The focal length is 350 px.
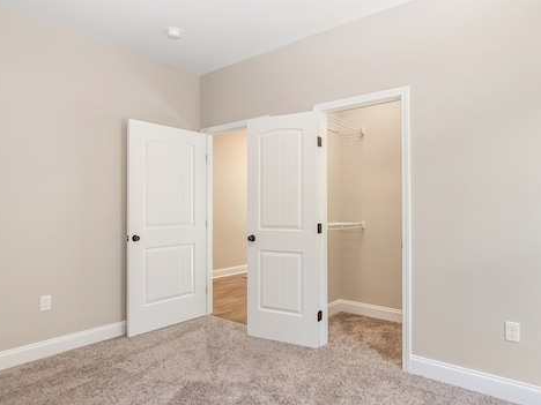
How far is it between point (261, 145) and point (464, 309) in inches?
82.9

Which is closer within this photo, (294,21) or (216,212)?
(294,21)

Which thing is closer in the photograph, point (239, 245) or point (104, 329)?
point (104, 329)

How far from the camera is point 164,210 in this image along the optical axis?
11.7 feet

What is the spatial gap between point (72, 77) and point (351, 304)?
362 cm

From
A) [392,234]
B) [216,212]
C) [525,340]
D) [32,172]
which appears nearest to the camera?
[525,340]

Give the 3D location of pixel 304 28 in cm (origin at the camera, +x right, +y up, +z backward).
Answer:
(29, 149, -301)

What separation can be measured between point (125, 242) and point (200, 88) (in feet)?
6.45

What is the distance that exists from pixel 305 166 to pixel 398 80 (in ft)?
3.23

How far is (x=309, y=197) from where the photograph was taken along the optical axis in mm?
2996

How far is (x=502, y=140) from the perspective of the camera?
2.17 meters

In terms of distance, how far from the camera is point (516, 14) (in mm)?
2143

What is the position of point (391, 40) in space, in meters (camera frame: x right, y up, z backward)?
(0.92, 1.23, -2.67)

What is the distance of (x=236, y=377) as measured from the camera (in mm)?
2454

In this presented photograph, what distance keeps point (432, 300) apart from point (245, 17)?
2609 millimetres

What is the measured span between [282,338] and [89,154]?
7.91 ft

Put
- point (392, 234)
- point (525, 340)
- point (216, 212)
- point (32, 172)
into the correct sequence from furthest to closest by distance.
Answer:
point (216, 212)
point (392, 234)
point (32, 172)
point (525, 340)

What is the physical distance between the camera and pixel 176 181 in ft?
12.0

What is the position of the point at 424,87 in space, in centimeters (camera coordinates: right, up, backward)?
(111, 83, -250)

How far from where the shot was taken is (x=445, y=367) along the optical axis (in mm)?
2351

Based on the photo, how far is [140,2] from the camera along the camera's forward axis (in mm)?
2671

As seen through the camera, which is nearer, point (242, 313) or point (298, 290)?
point (298, 290)

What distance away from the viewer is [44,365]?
8.87 ft
